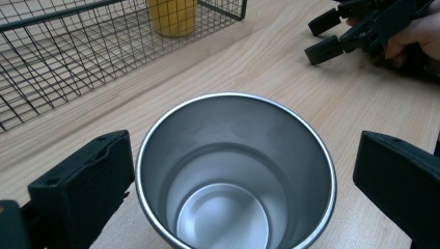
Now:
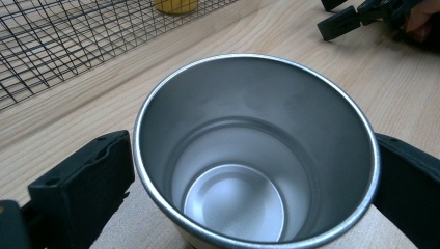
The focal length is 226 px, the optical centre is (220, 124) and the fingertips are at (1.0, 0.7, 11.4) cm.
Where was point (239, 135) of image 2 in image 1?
[228, 158]
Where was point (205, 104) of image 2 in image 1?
[197, 133]
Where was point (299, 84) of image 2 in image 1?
[277, 119]
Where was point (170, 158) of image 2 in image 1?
[166, 181]
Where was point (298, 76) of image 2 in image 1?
[276, 113]
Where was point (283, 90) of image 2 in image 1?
[264, 123]
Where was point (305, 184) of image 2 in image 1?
[285, 203]
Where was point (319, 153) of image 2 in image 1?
[295, 178]
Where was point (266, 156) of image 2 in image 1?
[252, 176]
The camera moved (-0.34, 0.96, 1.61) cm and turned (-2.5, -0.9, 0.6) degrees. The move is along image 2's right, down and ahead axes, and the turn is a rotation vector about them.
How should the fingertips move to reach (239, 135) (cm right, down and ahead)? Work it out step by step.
Match in image 1: (228, 158)
Lens distortion: small
Without the rotation = (228, 158) rotated by (2.5, 0.9, -0.6) degrees = (232, 148)
Disparity in y = 148 - 135 = 13 px
Pixels from centre = 148 - 124 = 24 px
Depth = (focal length * move down - pixels from centre * move ahead) / disparity = (226 * 0.96 - 24 * 1.61) / 13 = (216.96 - 38.64) / 13 = 178.32 / 13 = 13.7 cm
Right of the camera = (x - centre x) * depth / focal length = (239 - 220) * 13.7 / 226 = 1.2 cm
Down from the camera = (y - centre y) * depth / focal length = (135 - 124) * 13.7 / 226 = 0.7 cm
From the fingertips = (right, down, depth) - fingertips = (1.2, 0.7, 13.7) - (1.0, 0.7, 11.4) = (0.2, 0.0, 2.3) cm
Would the fingertips close on that exact spot? no
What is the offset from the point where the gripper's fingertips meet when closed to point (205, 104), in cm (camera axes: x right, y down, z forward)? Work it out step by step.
Match in image 1: (197, 133)
Lens distortion: small
Without the rotation = (197, 133) rotated by (2.5, 0.9, -0.6) degrees = (201, 123)
Disparity in y = 123 - 104 = 19 px
Pixels from centre = 123 - 124 = -1 px
Depth = (focal length * move down - pixels from centre * move ahead) / disparity = (226 * 0.96 - (-1) * 1.61) / 19 = (216.96 - (-1.61)) / 19 = 218.57 / 19 = 11.5 cm
Right of the camera = (x - centre x) * depth / focal length = (205 - 220) * 11.5 / 226 = -0.8 cm
Down from the camera = (y - centre y) * depth / focal length = (104 - 124) * 11.5 / 226 = -1.0 cm
From the fingertips = (right, down, depth) - fingertips = (-0.8, -1.0, 11.5) - (1.0, 0.7, 11.4) = (-1.8, -1.7, 0.1) cm
Would the fingertips close on that exact spot? maybe
